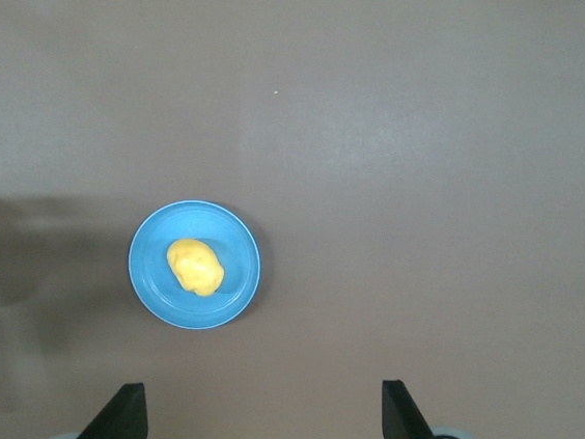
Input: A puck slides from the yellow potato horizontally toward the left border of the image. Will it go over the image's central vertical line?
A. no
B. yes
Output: A
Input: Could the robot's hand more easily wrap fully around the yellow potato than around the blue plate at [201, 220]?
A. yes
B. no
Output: A
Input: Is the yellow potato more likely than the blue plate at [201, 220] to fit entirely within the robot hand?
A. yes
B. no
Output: A
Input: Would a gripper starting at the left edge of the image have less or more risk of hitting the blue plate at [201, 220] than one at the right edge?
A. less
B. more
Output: B
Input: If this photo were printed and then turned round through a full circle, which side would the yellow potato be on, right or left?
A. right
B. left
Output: B
